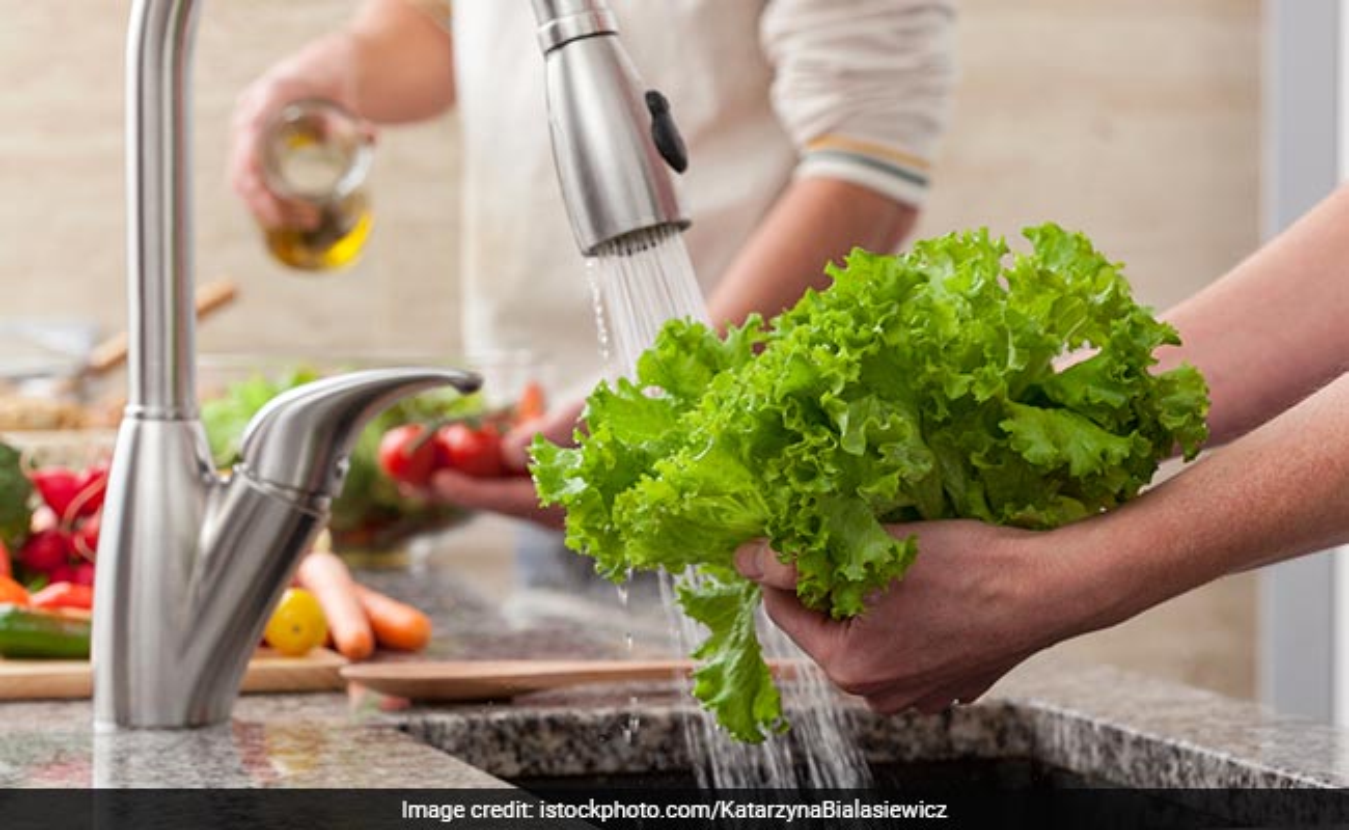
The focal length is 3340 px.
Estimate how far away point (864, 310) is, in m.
1.559
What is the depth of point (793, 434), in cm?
154.9
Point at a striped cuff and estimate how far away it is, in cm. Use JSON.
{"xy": [868, 167], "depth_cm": 257.2}
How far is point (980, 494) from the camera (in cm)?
159.7
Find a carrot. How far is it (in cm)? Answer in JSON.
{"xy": [339, 602], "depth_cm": 215.4}
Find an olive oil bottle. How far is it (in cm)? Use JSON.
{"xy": [318, 185], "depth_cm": 277.3}
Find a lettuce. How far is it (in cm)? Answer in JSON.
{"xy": [868, 430], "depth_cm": 154.2}
